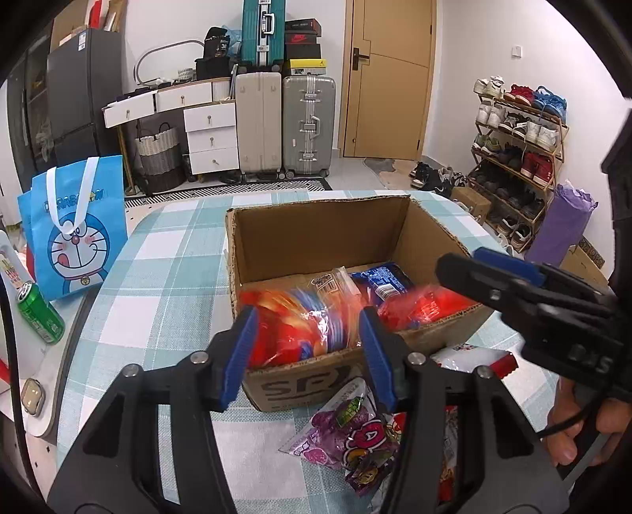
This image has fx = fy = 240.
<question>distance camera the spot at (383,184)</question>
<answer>177 cm from the camera.</answer>
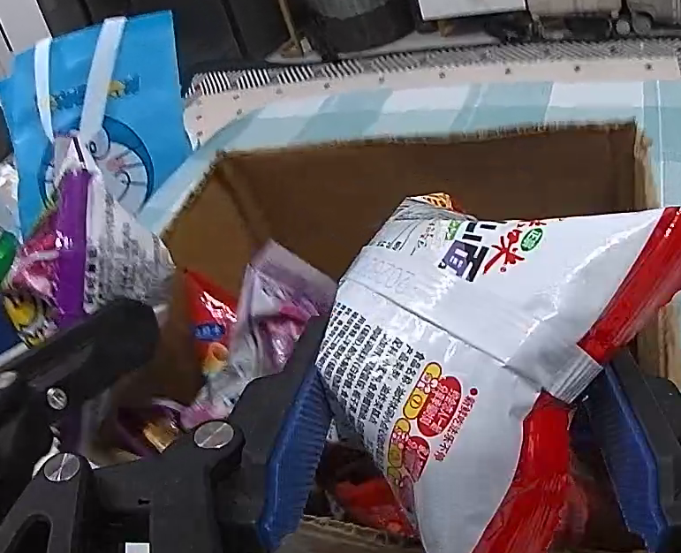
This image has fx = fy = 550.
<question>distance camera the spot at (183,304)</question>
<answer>23 cm from the camera.</answer>
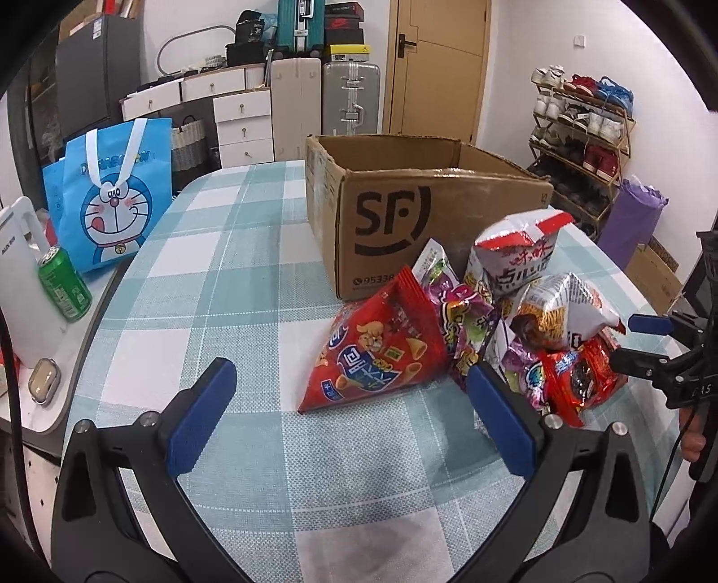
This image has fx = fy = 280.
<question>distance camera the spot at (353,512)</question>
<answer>11 cm from the camera.</answer>
